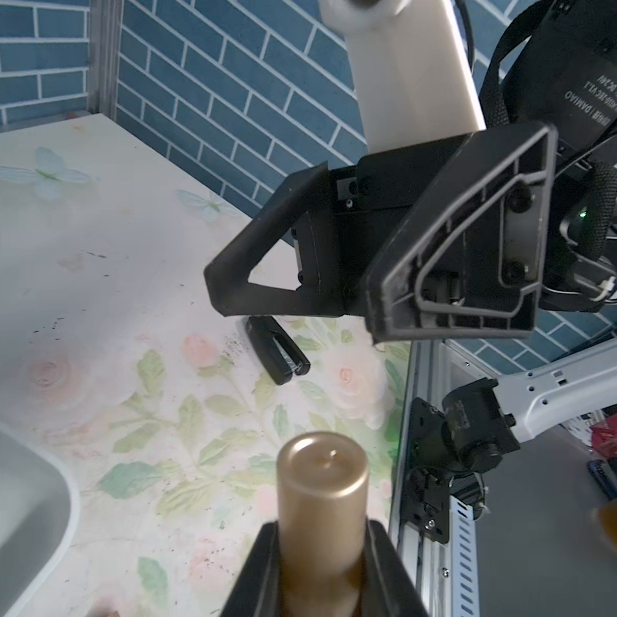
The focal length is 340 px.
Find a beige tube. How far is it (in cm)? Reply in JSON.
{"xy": [322, 466], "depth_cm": 7.6}
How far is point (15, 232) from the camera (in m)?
0.412
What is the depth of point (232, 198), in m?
0.702
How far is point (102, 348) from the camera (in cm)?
37.9
